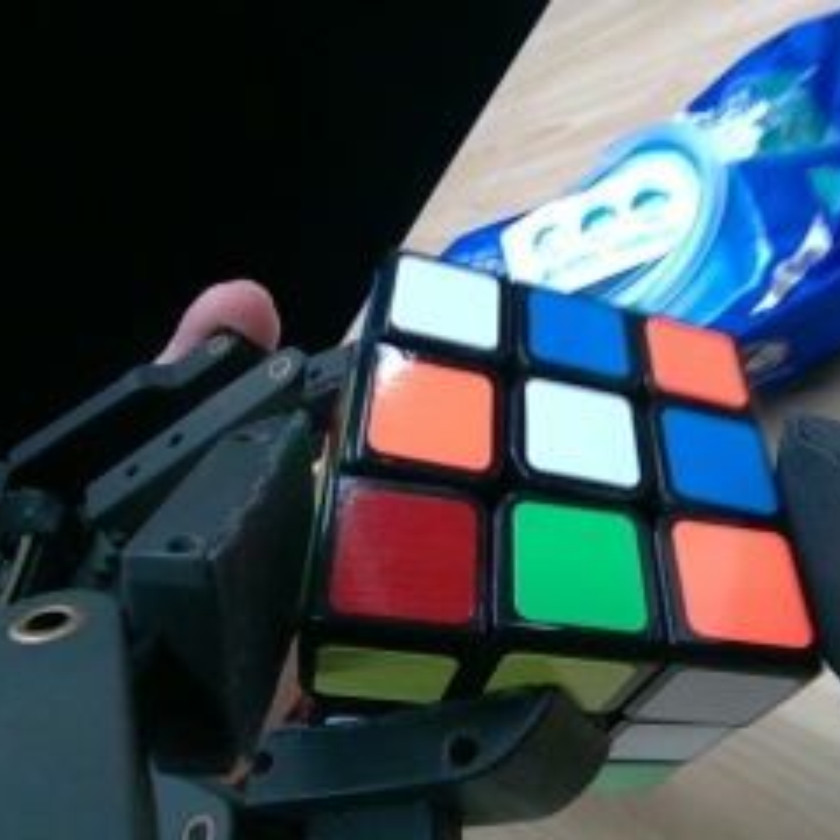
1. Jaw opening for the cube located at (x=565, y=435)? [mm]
53 millimetres.
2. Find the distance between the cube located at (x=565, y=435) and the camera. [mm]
96 millimetres.
